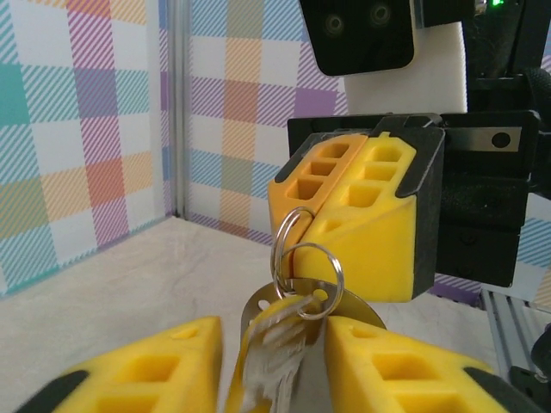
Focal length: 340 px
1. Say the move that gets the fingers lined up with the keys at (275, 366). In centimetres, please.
right: 0.1 and down: 0.6
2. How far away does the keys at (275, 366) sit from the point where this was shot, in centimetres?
9.1
